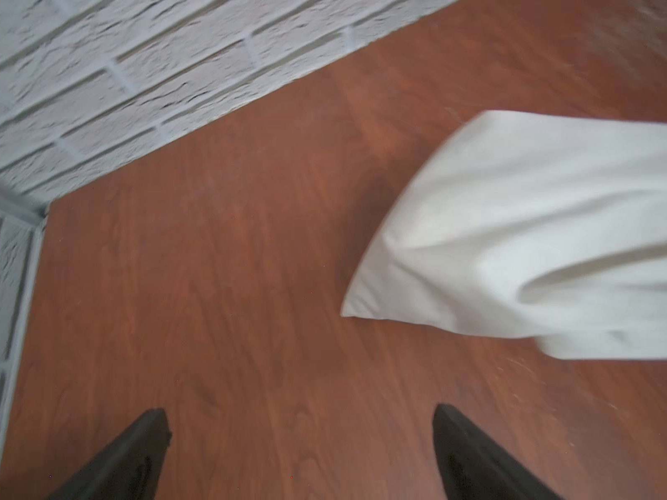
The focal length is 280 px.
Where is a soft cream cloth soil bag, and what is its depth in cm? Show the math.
Pixel: (542, 235)
Opposite edges: (524, 336), (542, 115)
Size in pixels = sqrt((542 - 524)^2 + (336 - 115)^2) = 222 px
True size: about 13.0 cm
Distance = focal length * true size / size in pixels = 280 * 13.0 / 222 = 16.4 cm
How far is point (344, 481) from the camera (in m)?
0.225
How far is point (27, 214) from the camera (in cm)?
50.1
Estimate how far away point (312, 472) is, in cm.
23.3
